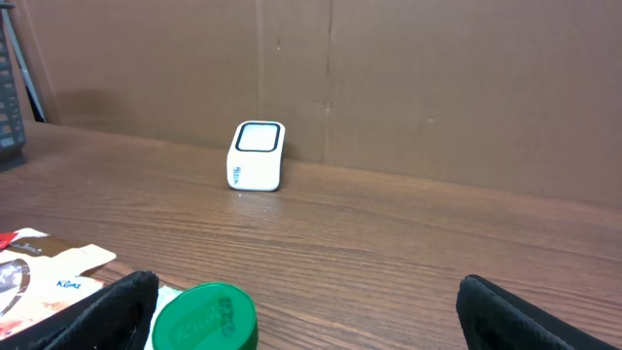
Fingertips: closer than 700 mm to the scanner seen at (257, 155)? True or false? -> true
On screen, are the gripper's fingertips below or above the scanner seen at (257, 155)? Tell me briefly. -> The gripper's fingertips appear below the scanner seen at (257, 155) in the picture.
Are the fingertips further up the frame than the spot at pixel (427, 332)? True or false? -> True.
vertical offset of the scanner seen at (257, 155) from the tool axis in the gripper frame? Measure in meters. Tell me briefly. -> The gripper should go 0.118 m down.
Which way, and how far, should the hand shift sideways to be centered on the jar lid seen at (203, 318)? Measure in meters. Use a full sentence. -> The lateral move that lines the hand up with the jar lid seen at (203, 318) is 0.070 m to the left.
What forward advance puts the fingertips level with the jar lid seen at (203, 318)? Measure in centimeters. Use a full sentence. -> Along where the gripper points, the separation between its tips and the jar lid seen at (203, 318) is 7.7 cm.
